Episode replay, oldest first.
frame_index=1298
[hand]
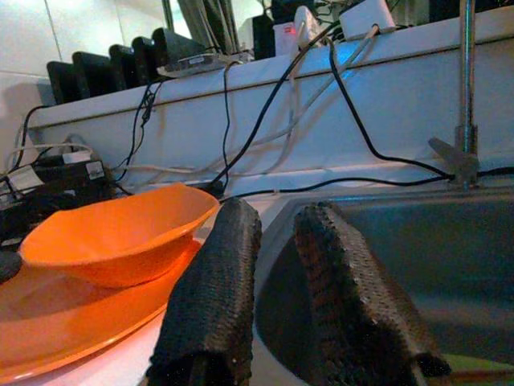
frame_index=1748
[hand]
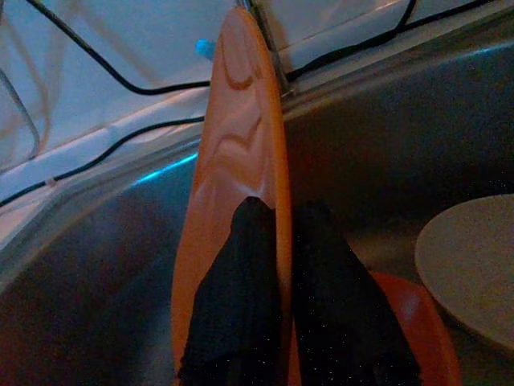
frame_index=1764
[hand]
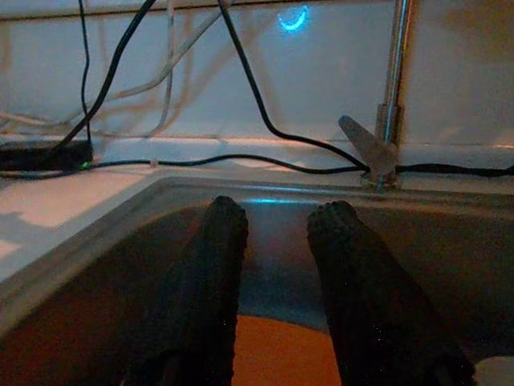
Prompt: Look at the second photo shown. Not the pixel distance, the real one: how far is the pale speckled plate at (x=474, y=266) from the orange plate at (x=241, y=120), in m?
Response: Around 0.255 meters.

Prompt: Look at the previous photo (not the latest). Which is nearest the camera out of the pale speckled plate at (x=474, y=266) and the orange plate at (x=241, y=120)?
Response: The nearer one is the orange plate.

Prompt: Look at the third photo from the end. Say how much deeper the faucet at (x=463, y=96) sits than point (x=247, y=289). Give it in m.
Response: The faucet at (x=463, y=96) sits 0.368 meters further back.

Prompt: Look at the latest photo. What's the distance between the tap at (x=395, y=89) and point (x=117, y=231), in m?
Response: My estimate is 0.301 meters.

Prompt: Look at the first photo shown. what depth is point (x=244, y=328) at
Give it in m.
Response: Depth: 0.060 meters.

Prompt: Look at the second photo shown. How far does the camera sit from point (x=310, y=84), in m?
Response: It's about 0.324 meters away.

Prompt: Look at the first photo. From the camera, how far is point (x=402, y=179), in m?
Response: That's 0.516 meters.

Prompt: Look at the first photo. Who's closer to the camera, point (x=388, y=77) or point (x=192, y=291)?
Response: Should be point (x=192, y=291).

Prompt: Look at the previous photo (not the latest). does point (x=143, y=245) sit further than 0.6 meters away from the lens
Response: No

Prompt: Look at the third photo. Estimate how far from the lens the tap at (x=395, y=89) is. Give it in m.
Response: The depth is 0.325 meters.

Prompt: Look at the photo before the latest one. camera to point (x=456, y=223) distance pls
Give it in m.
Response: It's 0.295 meters away.

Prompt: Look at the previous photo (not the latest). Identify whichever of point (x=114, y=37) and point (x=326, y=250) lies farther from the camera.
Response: I think point (x=114, y=37).

